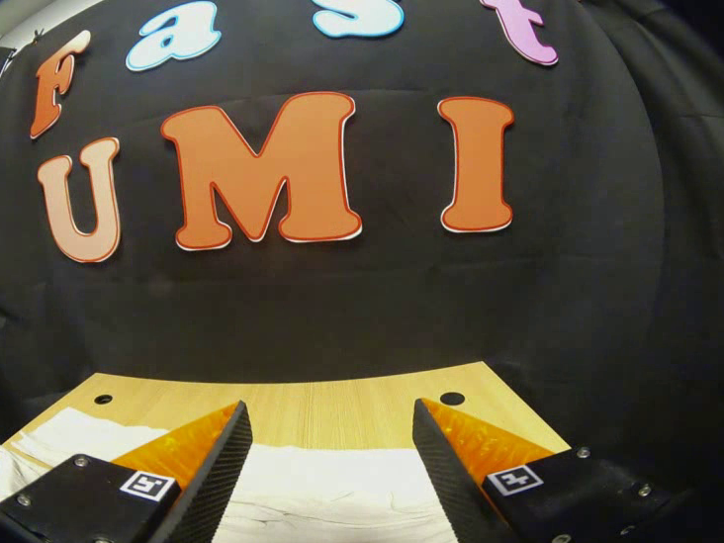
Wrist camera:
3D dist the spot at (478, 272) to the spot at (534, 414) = 37 centimetres.
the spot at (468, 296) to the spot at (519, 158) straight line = 36 centimetres.
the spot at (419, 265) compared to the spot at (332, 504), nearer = The spot at (332, 504).
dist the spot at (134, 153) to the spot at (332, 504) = 77 centimetres.
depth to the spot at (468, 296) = 68 centimetres.
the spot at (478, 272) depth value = 66 centimetres.
